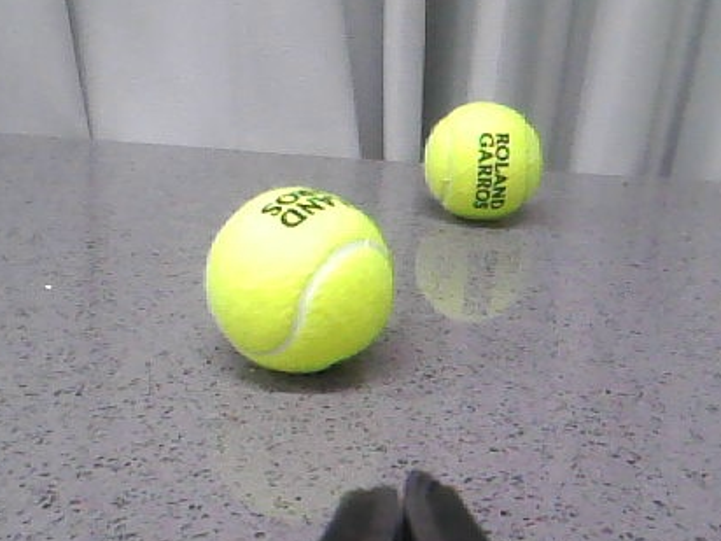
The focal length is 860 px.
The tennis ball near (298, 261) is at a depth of 0.285 m.
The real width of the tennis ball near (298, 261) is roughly 0.066 m.
